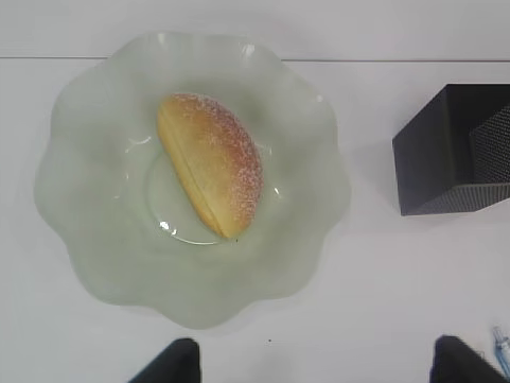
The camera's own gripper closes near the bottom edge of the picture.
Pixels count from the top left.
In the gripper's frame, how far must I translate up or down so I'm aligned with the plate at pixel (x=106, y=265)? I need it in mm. down: 78 mm
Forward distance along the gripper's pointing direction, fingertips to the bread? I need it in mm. approximately 263 mm
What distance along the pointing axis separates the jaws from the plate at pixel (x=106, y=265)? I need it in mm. approximately 234 mm
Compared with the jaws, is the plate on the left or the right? left
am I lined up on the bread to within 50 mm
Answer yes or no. no
